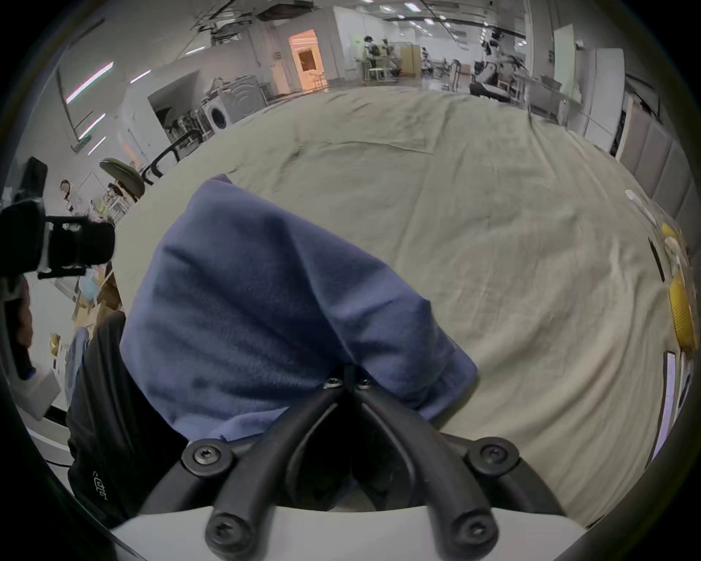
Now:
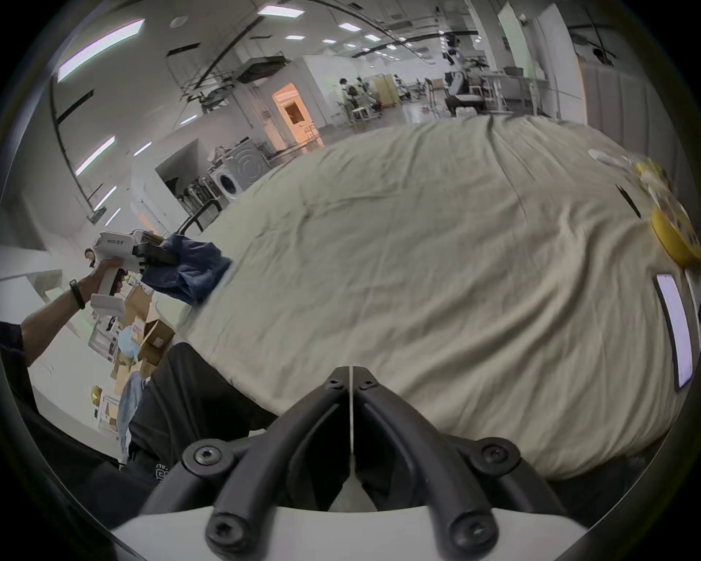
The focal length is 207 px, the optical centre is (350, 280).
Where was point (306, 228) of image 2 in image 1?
[292, 168]
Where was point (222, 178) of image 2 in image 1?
[214, 111]
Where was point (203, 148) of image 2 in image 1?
[202, 80]
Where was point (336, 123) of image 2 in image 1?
[349, 78]
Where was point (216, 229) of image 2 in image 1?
[190, 162]
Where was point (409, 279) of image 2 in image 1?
[451, 285]
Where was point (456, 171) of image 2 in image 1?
[501, 150]
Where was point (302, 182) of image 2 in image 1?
[299, 119]
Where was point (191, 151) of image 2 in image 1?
[189, 82]
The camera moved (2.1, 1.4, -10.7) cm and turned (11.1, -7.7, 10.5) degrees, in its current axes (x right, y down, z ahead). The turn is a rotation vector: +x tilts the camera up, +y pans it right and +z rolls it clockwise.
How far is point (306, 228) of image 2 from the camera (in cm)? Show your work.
Same point in image 1: (292, 168)
Lens distortion: too large to triangulate
Depth ≈ 39.5 cm
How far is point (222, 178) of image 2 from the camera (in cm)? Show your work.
Same point in image 1: (214, 111)
Lens distortion: too large to triangulate
Depth ≈ 226.6 cm
